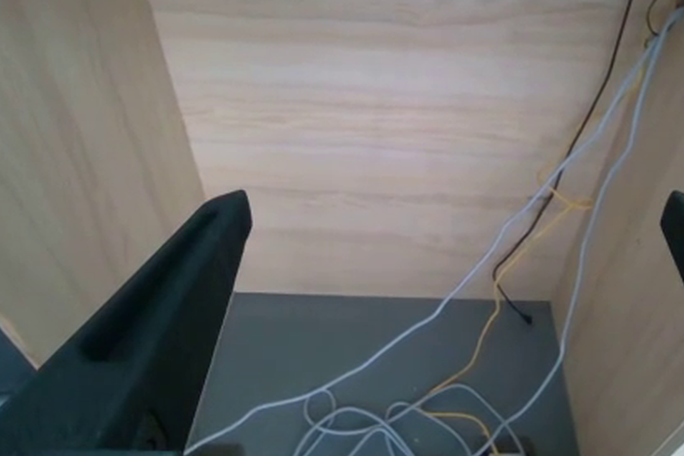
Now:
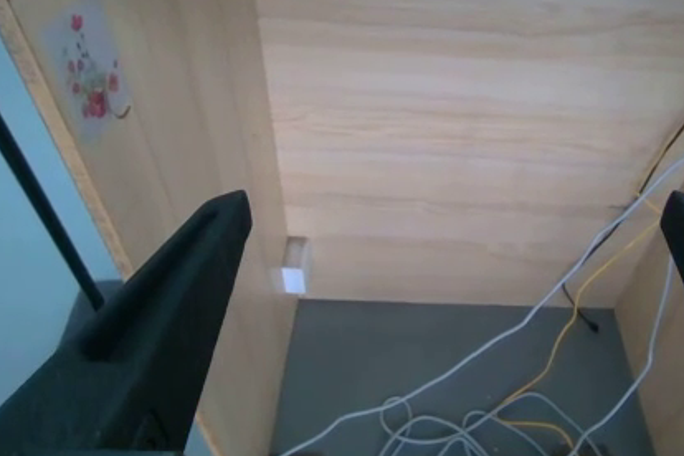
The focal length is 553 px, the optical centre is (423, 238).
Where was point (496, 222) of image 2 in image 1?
[418, 213]
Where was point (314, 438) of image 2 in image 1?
[229, 428]
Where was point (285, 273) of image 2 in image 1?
hidden
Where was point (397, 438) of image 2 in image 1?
[317, 429]
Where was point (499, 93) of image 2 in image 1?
[400, 83]
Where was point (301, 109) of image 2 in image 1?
[207, 101]
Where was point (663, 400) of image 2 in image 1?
[583, 391]
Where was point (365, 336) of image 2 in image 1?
[297, 328]
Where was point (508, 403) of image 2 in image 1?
[433, 395]
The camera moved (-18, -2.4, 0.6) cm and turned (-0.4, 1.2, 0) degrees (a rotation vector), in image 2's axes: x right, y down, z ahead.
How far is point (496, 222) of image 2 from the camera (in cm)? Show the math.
Match in image 1: (418, 213)
Lens distortion: small
With the camera's turn undone = (418, 213) rotated by (0.4, -1.2, 0) degrees = (406, 209)
Shift in x = 406 - 496 = -90 px
Pixels from centre = 406 - 423 = -17 px
Depth = (focal length * move right - pixels from centre * move ahead) / shift = (553 * (-18) - (-17) * 0.6) / (-90) = (-9954 - (-10.2)) / (-90) = -9943.8 / (-90) = 110.5 cm
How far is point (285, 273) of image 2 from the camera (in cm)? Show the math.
Match in image 1: hidden, so can't triangulate
Depth by eye ~ 106.4 cm
